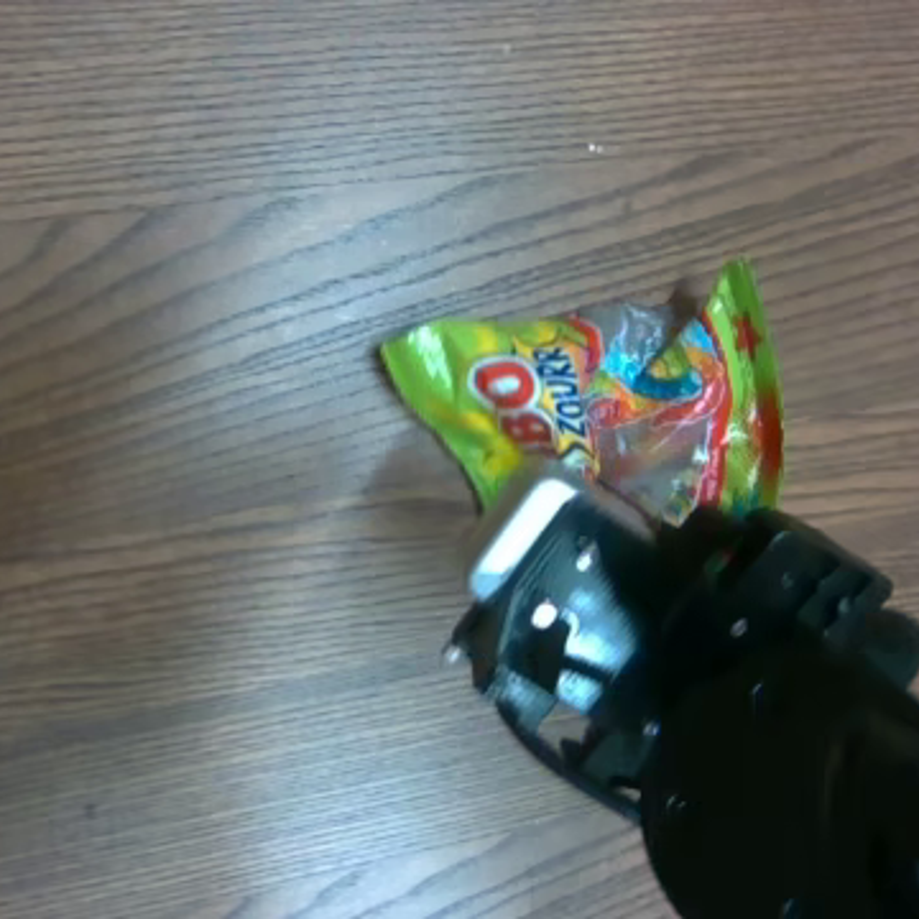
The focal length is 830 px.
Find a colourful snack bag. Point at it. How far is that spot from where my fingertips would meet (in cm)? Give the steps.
Where the fingertips would meet: at (371, 756), depth: about 9.5 cm
Colourful snack bag: at (570, 386), depth: about 34.0 cm
Ahead = object depth - fingertip depth = 34.0 - 9.5 = 24.5 cm
Right of the fingertips: about 7.9 cm
Down from the fingertips: about -6.5 cm
Straight-line distance = sqrt(ahead^2 + right^2 + down^2) = sqrt(24.5^2 + 7.9^2 + (-6.5)^2) = 26.6 cm
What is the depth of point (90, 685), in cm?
32.7
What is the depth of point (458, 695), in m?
0.36
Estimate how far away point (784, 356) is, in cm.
36.6
